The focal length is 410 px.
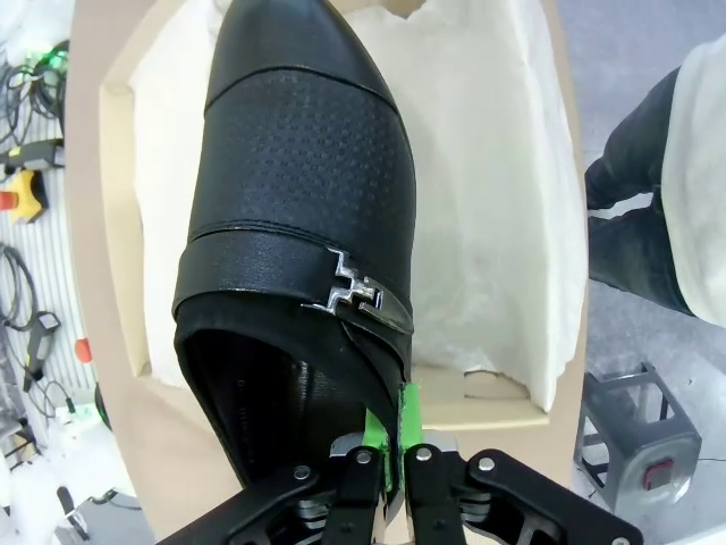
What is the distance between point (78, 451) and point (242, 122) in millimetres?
702

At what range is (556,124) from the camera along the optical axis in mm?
222

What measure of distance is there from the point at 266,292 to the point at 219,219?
30mm

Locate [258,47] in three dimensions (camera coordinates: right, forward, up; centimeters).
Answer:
(-4.0, 13.5, 9.0)

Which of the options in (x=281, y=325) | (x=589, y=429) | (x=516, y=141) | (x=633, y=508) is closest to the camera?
(x=281, y=325)

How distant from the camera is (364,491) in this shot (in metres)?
0.09

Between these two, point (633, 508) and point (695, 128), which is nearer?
point (695, 128)

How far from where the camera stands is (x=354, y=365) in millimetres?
114

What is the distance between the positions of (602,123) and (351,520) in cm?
136.1

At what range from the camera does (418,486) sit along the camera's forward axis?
3.46 inches

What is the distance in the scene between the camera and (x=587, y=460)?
4.060 ft

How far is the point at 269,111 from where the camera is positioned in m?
0.13

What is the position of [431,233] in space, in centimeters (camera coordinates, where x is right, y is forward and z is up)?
(6.1, 35.2, 4.3)

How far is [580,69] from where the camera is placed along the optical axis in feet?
3.44

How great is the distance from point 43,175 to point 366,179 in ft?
2.58

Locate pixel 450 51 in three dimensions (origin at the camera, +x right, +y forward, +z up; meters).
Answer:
(0.078, 0.316, 0.204)

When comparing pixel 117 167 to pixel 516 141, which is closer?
pixel 516 141

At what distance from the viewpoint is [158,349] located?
1.303 ft

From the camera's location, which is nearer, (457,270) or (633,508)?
(457,270)

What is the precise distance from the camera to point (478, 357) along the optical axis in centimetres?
34.6

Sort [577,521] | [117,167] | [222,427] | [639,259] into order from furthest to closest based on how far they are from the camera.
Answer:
[639,259]
[117,167]
[222,427]
[577,521]

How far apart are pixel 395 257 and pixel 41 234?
80.0 cm

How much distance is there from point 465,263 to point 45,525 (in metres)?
0.71
